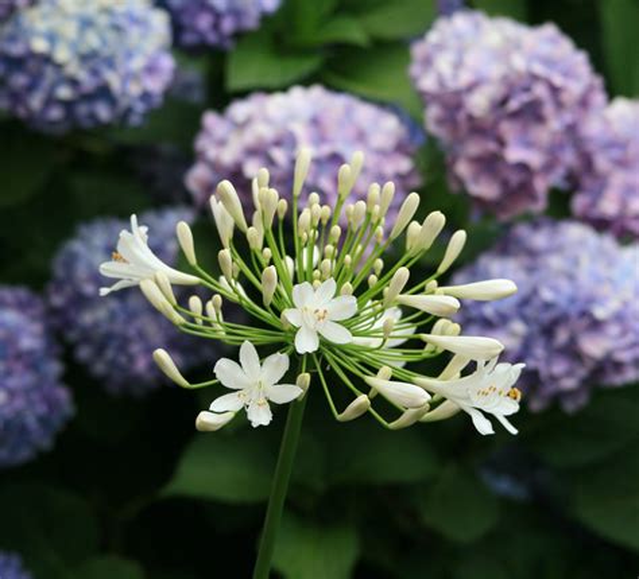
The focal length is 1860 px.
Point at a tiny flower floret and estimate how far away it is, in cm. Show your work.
Pixel: (254, 384)
Edges: (224, 385), (301, 388)
Span in the image = √((301 - 224)² + (388 - 385)²) = 77 px
Real span ≈ 3.5 cm
Depth = focal length × real span / span in the image = 1860 × 3.5 / 77 = 84.5 cm
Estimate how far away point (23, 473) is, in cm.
150.2
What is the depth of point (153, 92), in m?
1.401
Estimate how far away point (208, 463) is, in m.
1.314
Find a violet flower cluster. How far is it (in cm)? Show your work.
Pixel: (297, 131)
Edges: (197, 144), (418, 142)
Span in the image = √((418 - 197)² + (144 - 142)²) = 221 px
Real span ≈ 15.7 cm
Depth = focal length × real span / span in the image = 1860 × 15.7 / 221 = 132.1 cm
